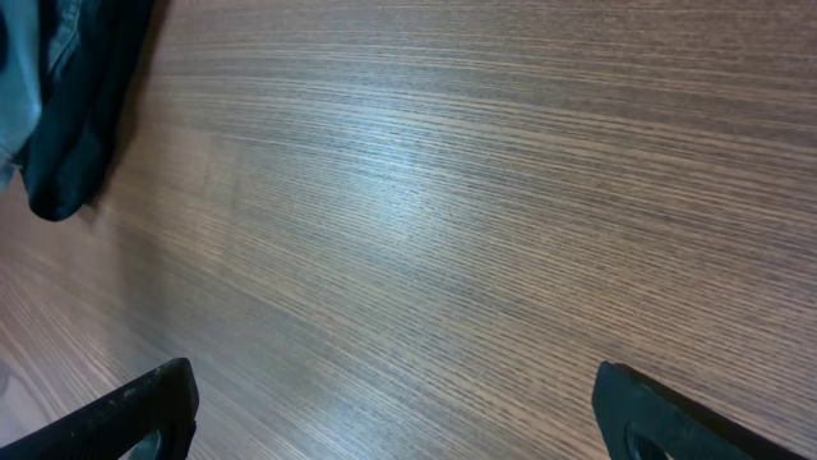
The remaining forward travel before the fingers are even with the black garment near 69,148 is 11.4 in.
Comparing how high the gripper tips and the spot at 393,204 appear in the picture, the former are lower.
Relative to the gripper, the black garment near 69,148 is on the left.
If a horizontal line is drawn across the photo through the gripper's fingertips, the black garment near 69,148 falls above it.
